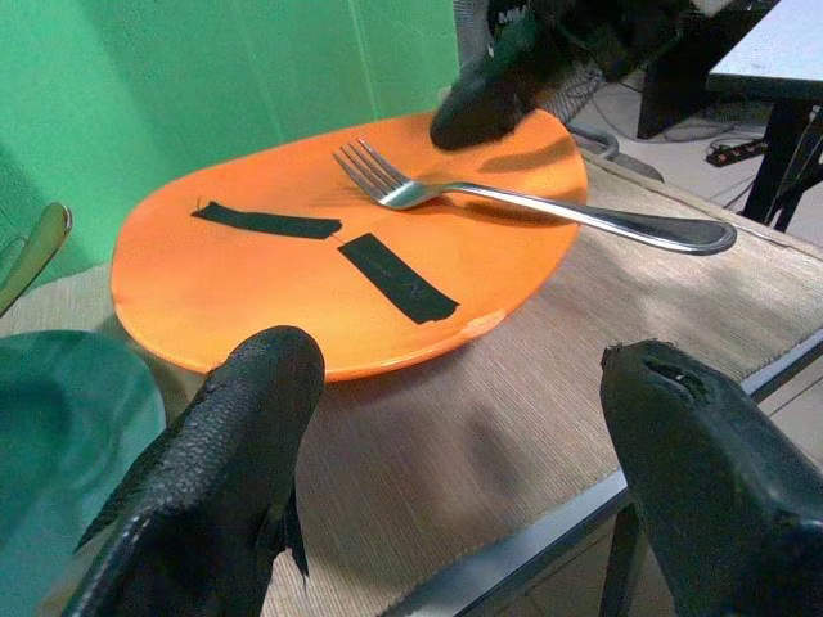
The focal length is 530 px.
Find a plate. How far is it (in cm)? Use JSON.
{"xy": [257, 283], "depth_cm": 22.0}
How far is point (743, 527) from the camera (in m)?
0.061
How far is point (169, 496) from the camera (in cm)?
5.6
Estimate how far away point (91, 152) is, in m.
0.331
